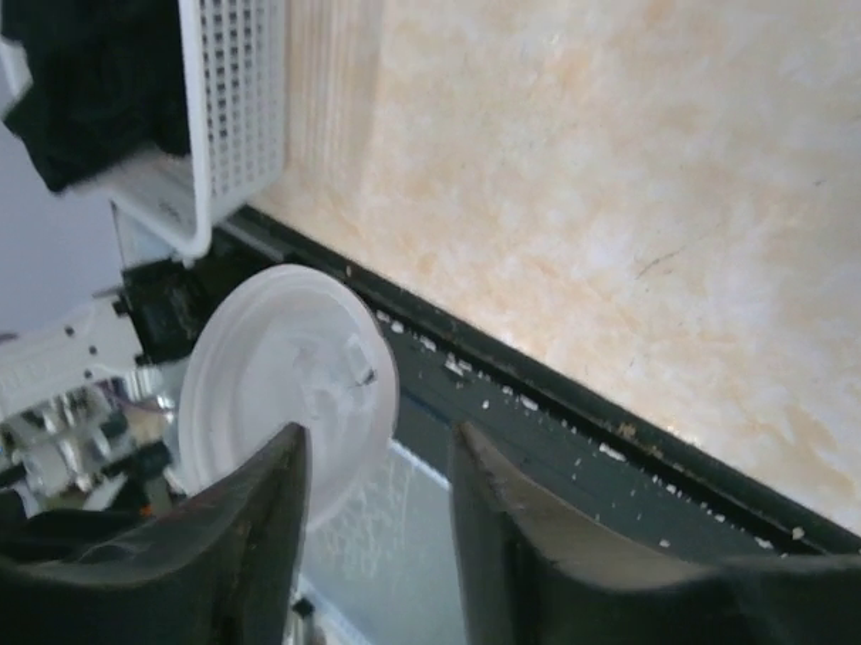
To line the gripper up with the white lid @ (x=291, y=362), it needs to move 30 millimeters left.
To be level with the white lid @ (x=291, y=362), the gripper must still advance 48 millimeters.
